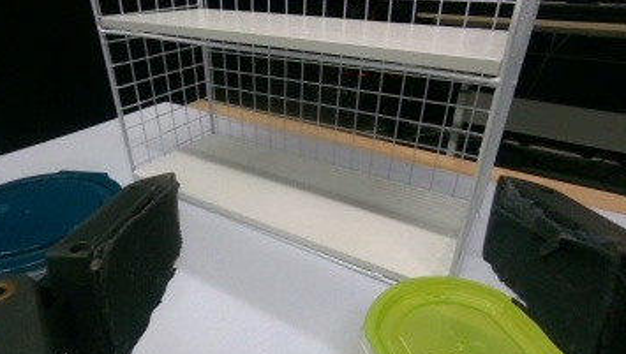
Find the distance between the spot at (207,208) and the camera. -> approx. 43.0 centimeters
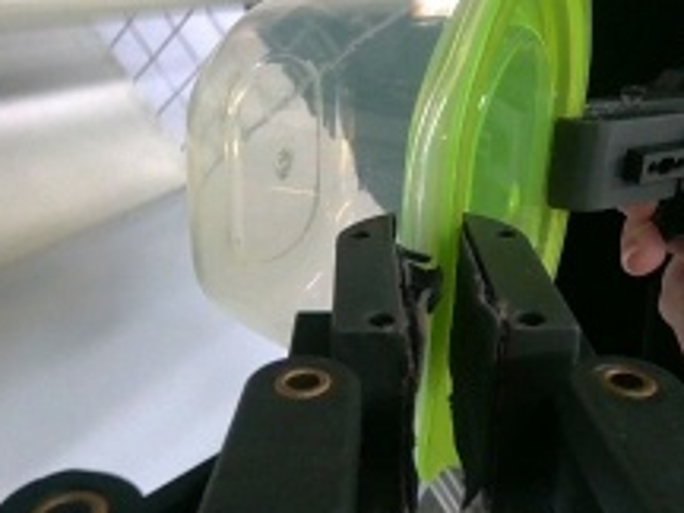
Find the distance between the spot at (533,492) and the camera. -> approx. 8.1 centimeters
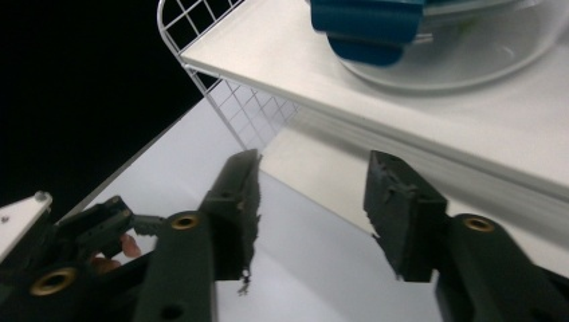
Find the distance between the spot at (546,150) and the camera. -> approx. 12.3 centimeters
